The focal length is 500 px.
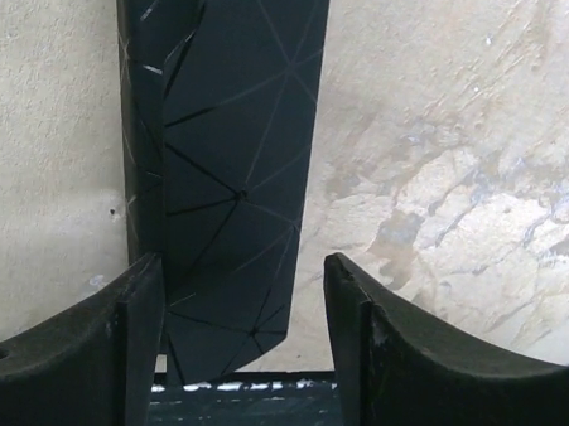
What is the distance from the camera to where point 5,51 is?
0.137 metres

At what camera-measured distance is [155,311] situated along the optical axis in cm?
12.8

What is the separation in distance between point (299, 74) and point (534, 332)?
27.4 centimetres

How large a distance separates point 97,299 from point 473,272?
22.6 centimetres

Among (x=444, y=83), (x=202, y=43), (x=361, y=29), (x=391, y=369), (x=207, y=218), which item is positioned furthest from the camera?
(x=444, y=83)

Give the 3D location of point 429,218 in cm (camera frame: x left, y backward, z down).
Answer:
(-6.9, -24.4, 0.3)

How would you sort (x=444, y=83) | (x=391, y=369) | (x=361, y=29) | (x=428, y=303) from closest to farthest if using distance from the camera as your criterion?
(x=391, y=369) → (x=361, y=29) → (x=444, y=83) → (x=428, y=303)

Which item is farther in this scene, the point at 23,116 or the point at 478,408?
the point at 23,116

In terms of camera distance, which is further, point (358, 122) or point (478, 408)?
point (358, 122)

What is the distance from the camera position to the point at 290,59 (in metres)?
0.143

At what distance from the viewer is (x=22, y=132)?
0.149 meters

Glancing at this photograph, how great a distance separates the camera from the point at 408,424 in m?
0.075

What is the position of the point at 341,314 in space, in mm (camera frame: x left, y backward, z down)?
(-14, -129, 26)

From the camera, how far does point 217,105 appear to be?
139mm

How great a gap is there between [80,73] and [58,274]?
74mm

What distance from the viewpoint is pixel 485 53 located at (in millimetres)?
210

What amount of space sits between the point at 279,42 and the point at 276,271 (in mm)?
79

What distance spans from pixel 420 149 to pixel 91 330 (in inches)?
6.74

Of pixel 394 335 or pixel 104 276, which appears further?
pixel 104 276

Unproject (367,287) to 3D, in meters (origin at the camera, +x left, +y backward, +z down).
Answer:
(-0.019, -0.116, 0.017)

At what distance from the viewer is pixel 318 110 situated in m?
0.190

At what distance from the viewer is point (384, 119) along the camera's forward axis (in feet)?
0.672
